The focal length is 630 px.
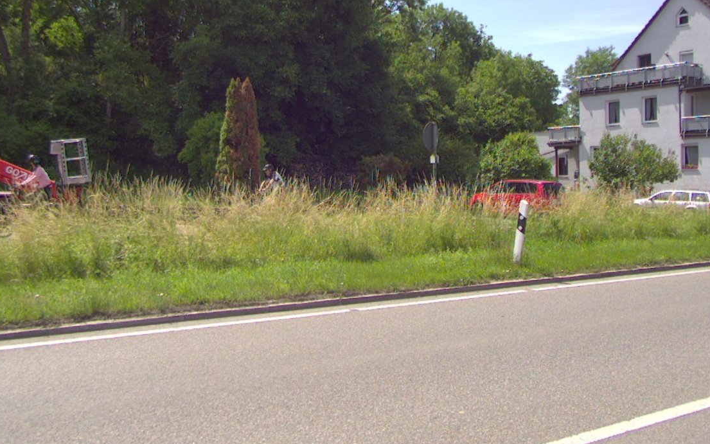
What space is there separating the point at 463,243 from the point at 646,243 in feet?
11.7

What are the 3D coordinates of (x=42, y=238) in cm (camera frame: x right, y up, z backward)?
(-407, -22, -790)

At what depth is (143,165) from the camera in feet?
102

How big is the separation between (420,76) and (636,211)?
1833 inches

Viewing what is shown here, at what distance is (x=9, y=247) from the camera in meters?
7.70

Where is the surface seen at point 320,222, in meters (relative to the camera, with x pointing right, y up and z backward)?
(-0.60, 0.00, -10.76)

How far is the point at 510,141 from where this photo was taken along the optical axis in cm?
3141

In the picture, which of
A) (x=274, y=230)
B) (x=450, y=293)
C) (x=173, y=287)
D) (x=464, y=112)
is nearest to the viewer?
(x=173, y=287)

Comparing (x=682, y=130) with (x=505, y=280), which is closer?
(x=505, y=280)

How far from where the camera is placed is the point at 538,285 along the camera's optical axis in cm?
915

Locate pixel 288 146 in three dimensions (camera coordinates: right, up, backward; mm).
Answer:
(-3413, 3686, -31704)

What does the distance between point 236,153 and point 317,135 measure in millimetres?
19237

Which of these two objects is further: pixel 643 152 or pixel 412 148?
pixel 412 148

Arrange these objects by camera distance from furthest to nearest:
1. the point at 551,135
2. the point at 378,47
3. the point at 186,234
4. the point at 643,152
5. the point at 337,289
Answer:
the point at 551,135
the point at 378,47
the point at 643,152
the point at 186,234
the point at 337,289

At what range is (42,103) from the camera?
28.8 metres

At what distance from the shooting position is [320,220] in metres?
10.8

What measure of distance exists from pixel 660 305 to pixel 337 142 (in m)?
28.2

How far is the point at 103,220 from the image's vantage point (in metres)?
8.61

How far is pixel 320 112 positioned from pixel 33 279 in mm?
27555

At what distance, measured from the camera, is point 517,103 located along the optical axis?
65.6m

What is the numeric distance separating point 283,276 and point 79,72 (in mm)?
31699

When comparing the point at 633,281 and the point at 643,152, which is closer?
the point at 633,281

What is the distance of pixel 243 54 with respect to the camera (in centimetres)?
3032
